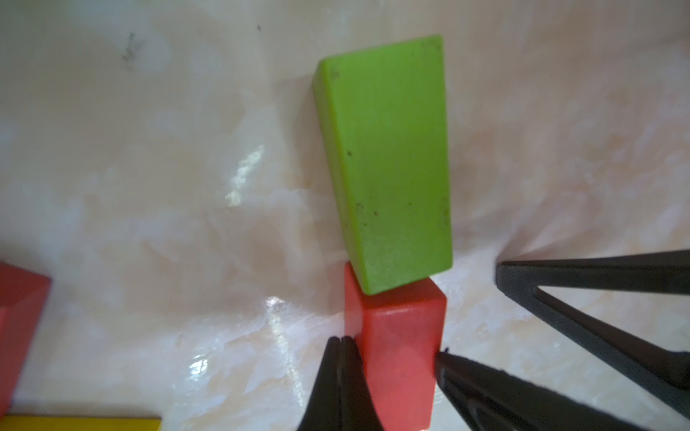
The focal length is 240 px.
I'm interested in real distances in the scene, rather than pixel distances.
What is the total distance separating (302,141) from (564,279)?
0.378ft

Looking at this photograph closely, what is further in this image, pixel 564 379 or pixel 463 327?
pixel 564 379

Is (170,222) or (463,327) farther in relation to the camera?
(463,327)

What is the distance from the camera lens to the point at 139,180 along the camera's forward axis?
0.259 feet

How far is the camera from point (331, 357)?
8.0 centimetres

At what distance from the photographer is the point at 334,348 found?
3.33 inches

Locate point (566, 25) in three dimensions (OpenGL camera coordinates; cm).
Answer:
(8.4, 6.4, -8.9)

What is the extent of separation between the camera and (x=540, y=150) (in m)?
0.102

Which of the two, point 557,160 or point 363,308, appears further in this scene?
point 557,160

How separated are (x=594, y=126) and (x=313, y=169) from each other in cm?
12.2

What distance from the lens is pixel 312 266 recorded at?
0.099m

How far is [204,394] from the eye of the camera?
10.8 centimetres

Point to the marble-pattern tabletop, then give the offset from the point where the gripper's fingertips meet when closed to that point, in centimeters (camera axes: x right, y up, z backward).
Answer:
[149, 186], offset (-6.3, 5.8, 1.5)

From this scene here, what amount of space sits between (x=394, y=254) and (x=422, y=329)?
0.029m

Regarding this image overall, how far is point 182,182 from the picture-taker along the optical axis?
0.267 feet

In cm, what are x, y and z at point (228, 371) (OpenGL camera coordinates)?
(-5.0, -6.7, -10.7)

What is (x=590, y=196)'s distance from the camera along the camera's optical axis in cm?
11.4
